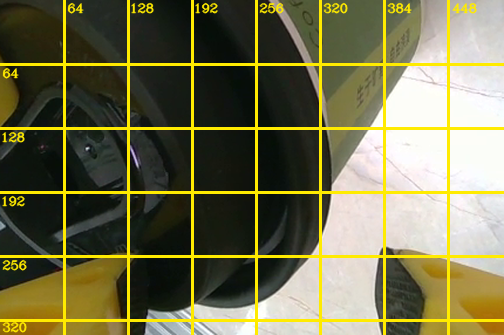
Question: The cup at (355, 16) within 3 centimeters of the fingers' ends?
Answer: no

